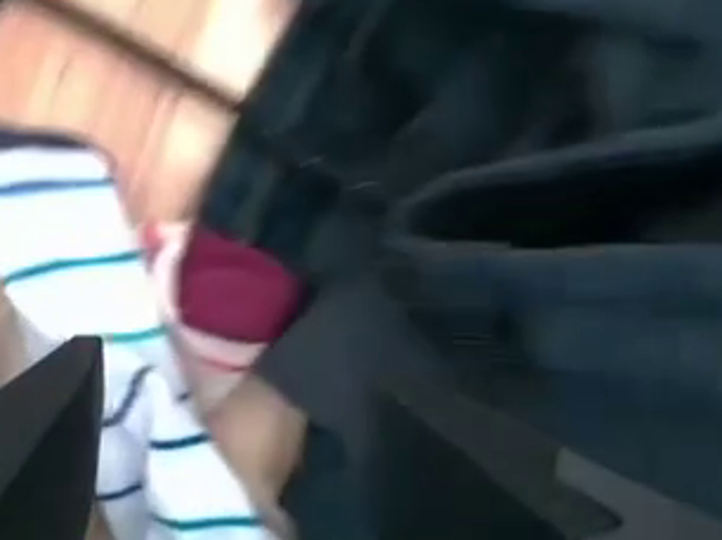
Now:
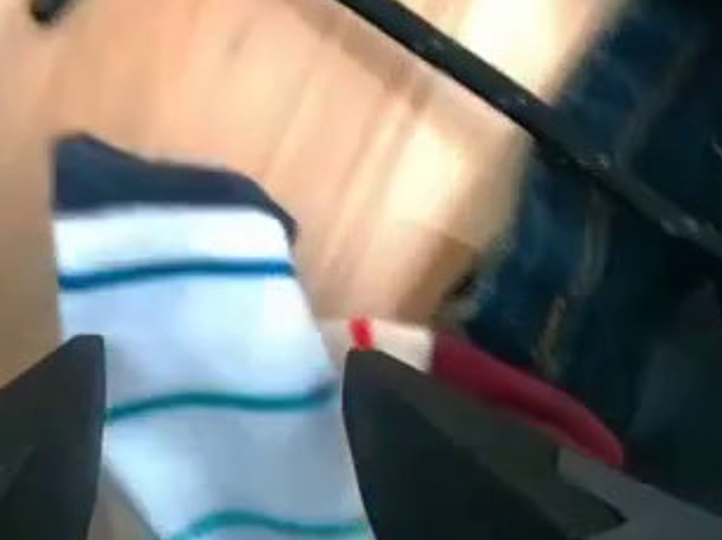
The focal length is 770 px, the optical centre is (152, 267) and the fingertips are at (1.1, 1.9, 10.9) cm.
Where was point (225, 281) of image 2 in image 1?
[75, 191]
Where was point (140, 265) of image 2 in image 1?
[28, 182]
